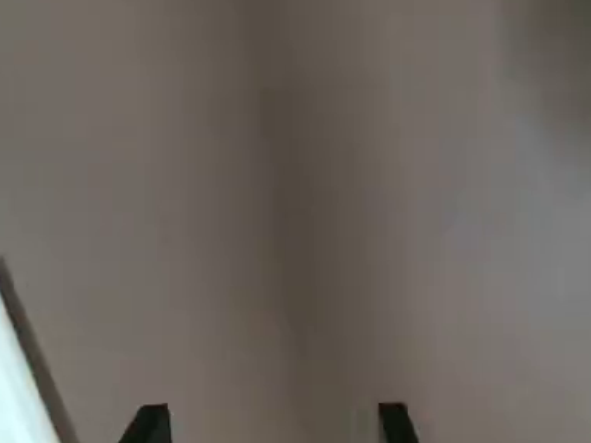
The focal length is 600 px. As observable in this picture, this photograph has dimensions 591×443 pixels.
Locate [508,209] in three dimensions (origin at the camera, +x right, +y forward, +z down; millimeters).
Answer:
(206, 568, -11)

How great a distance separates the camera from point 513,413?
61.5 cm

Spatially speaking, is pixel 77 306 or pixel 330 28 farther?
pixel 77 306

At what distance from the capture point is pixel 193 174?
54.9 cm

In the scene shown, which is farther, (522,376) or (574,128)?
(522,376)

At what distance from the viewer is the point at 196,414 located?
23.59 inches

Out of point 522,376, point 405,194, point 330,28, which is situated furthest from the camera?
point 522,376

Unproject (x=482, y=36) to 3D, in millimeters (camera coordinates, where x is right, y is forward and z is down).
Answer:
(170, 533, -168)

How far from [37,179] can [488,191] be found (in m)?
0.42

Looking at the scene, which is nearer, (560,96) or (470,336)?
(560,96)

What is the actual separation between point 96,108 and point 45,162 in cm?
6.8

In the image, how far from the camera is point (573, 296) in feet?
1.93

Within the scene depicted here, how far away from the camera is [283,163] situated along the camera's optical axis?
1.805 feet

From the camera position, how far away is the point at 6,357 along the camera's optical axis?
1.877 feet

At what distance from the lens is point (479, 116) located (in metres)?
0.55

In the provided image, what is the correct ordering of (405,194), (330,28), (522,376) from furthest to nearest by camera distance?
(522,376), (405,194), (330,28)

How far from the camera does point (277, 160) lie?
1.802 feet

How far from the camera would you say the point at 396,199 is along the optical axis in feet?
1.84

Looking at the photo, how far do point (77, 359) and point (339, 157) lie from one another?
12.54 inches

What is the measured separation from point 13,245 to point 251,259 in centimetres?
22.1

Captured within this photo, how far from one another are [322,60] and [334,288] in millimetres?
214

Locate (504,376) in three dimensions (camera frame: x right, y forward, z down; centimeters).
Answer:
(21.4, 60.5, 15.9)

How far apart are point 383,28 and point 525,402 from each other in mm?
403
